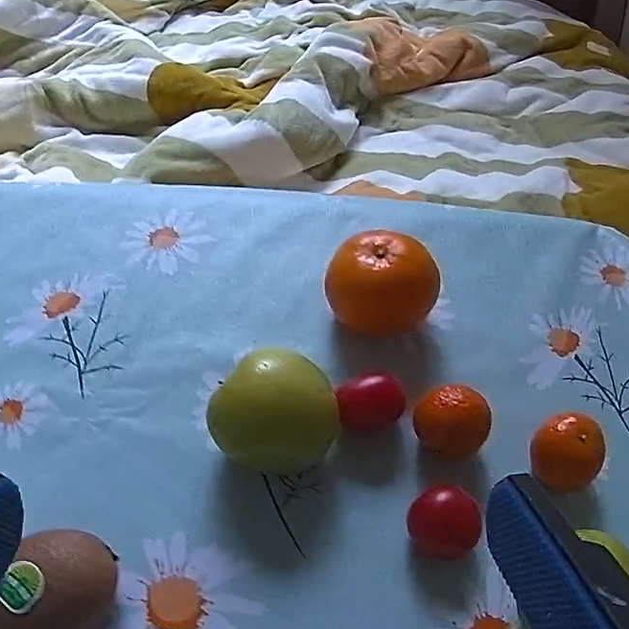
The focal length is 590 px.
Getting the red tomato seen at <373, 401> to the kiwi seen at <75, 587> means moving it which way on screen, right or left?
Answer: Left
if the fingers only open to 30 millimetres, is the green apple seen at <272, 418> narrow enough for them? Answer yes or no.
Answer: No
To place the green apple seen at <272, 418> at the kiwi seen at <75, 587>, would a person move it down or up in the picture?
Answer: Down
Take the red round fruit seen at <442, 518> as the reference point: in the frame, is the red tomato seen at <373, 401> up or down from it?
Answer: Up
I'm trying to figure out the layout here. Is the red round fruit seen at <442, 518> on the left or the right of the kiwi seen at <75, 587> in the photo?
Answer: Right
